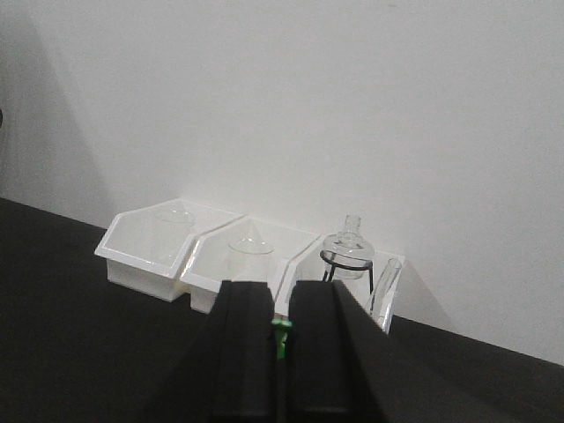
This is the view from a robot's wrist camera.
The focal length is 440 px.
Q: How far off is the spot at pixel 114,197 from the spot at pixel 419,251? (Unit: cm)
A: 66.0
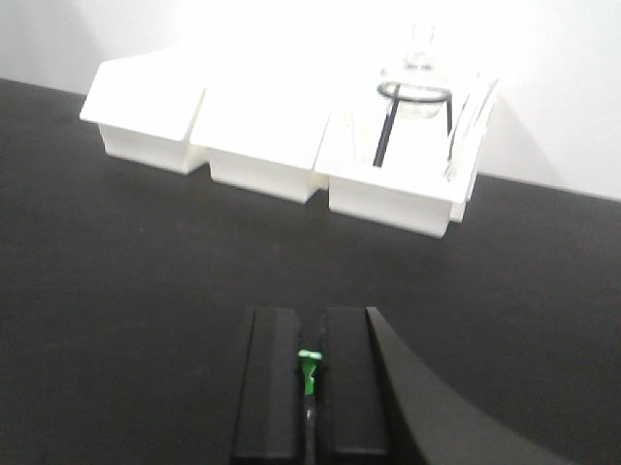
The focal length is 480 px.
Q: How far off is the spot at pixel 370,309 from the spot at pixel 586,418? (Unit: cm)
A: 27.5
